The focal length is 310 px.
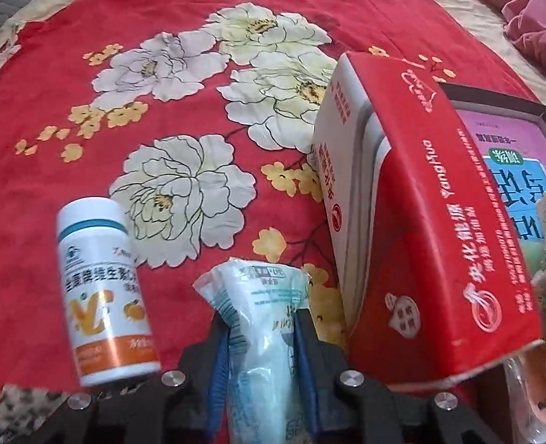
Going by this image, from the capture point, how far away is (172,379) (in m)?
0.074

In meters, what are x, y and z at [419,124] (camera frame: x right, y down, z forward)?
(0.073, -0.049, 0.138)

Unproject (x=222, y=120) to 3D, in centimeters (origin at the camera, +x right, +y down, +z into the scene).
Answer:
(-4.1, -8.2, 24.2)

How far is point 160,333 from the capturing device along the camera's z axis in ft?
0.545

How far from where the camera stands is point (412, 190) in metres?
0.119

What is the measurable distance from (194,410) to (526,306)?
0.438 ft

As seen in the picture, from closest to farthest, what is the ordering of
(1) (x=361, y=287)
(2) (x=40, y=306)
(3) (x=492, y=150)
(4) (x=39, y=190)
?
(1) (x=361, y=287) → (2) (x=40, y=306) → (4) (x=39, y=190) → (3) (x=492, y=150)

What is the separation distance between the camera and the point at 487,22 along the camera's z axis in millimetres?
468

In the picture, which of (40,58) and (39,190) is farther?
(40,58)

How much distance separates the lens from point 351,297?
15.8cm

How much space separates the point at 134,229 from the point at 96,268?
5.4 cm

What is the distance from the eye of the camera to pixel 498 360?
0.087 metres

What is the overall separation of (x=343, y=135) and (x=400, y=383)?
5.00 inches

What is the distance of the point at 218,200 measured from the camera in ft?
0.675

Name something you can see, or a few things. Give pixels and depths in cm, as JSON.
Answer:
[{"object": "tilted red cardboard box", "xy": [419, 237], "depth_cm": 11.1}, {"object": "squeezed pale-blue plastic tissue pack", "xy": [261, 339], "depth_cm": 9.4}]

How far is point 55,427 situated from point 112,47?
43.2 cm

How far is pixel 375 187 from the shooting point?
0.134m

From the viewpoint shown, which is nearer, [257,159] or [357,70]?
[357,70]
